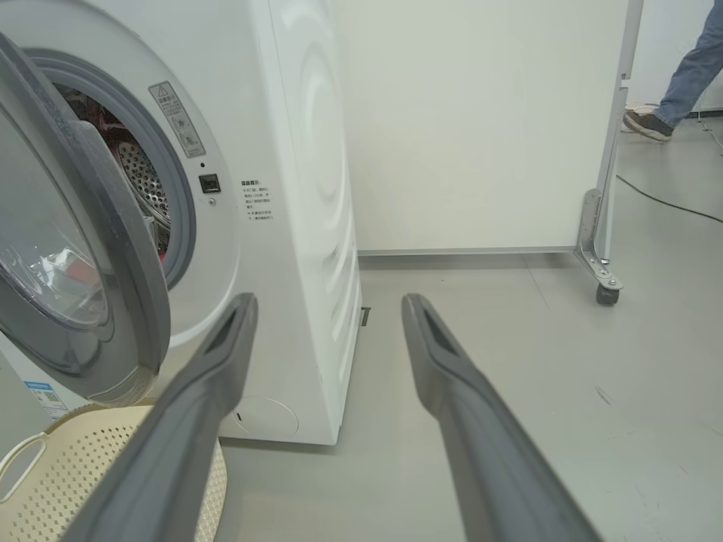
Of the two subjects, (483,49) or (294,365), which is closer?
(294,365)

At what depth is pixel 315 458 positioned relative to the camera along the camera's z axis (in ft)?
1.993

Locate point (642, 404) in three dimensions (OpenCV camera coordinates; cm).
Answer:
(48.7, 23.3, 67.9)

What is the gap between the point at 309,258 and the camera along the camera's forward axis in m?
0.462

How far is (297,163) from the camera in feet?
1.378

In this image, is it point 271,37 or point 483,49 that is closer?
point 271,37

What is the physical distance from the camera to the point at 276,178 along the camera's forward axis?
1.284 feet

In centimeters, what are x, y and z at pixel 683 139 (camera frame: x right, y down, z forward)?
(180.5, -73.7, 231.0)

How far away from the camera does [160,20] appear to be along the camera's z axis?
329mm

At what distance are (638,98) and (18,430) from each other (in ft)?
11.335

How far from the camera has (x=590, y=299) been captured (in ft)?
3.227

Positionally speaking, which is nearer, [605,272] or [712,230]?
[605,272]

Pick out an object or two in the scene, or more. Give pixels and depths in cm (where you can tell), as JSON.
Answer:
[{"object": "door", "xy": [134, 301], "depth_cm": 28.6}, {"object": "cable", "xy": [700, 214]}]

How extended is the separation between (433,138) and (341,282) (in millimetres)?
498

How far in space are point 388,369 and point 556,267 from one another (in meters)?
0.640

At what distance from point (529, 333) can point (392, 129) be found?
1.885ft

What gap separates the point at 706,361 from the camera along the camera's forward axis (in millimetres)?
763

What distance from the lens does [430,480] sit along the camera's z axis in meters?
0.567
